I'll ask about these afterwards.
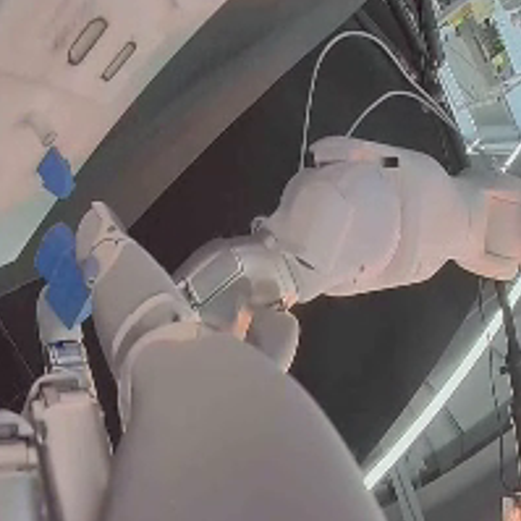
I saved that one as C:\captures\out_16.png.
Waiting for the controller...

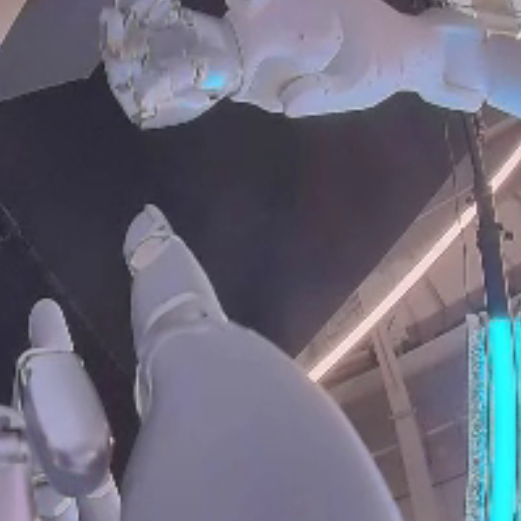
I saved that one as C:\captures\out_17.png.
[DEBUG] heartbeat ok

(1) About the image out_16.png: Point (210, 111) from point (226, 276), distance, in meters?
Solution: 0.296
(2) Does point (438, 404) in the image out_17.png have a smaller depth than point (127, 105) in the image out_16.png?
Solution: No
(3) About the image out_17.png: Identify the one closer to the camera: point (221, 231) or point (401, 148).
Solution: point (221, 231)
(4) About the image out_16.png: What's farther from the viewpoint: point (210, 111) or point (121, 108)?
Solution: point (210, 111)
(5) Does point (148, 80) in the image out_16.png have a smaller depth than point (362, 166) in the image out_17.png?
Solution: Yes
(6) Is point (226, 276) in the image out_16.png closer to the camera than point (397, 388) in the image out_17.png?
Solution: Yes
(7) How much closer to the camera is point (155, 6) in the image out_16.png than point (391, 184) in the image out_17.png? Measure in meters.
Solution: 1.270
